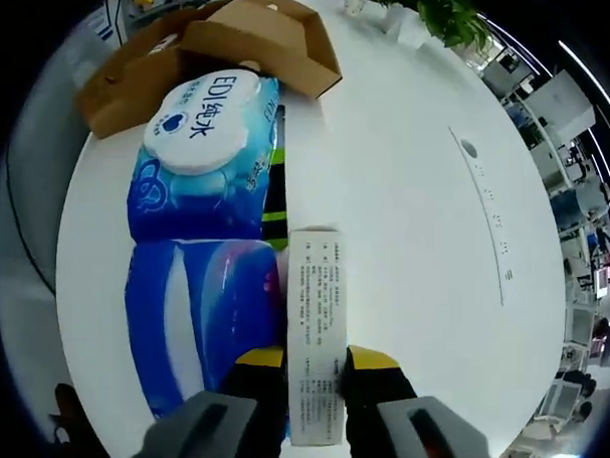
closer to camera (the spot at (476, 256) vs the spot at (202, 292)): The spot at (202, 292)
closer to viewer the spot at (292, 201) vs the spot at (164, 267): The spot at (164, 267)
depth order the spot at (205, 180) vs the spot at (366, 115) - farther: The spot at (366, 115)
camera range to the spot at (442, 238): 19.0 cm
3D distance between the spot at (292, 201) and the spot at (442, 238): 15.9 cm
